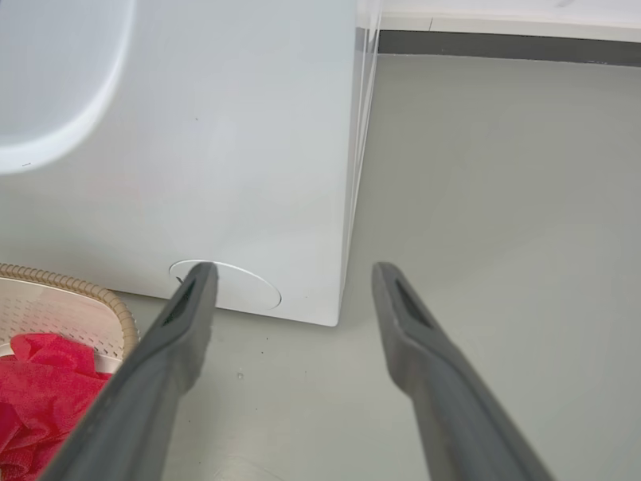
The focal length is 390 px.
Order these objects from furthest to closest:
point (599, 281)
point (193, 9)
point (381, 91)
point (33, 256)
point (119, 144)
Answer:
point (381, 91), point (599, 281), point (33, 256), point (119, 144), point (193, 9)

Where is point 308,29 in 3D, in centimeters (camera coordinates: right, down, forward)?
(-0.5, -8.8, 16.5)

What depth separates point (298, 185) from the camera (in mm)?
246

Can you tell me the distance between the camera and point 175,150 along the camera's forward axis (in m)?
0.234

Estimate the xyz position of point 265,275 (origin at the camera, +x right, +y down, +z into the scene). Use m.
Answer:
(-0.050, 0.032, 0.354)

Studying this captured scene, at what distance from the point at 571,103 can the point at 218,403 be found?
0.712m

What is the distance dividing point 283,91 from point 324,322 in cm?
28.6

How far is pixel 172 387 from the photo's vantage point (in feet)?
0.248

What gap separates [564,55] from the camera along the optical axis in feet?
2.410

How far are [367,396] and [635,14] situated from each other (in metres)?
0.748

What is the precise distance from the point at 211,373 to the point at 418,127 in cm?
49.5

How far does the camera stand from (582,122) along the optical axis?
2.134ft

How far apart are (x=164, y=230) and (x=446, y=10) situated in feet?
2.182

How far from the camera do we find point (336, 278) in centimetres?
33.6

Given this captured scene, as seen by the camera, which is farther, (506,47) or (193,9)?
(506,47)

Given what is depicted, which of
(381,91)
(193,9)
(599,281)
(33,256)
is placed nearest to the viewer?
(193,9)

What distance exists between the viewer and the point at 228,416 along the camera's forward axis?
1.315 feet

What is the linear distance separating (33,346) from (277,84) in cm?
41.3

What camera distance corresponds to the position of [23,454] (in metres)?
0.330

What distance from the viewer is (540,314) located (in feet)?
1.518

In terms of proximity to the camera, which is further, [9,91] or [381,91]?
[381,91]

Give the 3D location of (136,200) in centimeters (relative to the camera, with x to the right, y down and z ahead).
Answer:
(-13.8, -3.0, 28.3)

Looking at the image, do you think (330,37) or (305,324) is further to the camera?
(305,324)
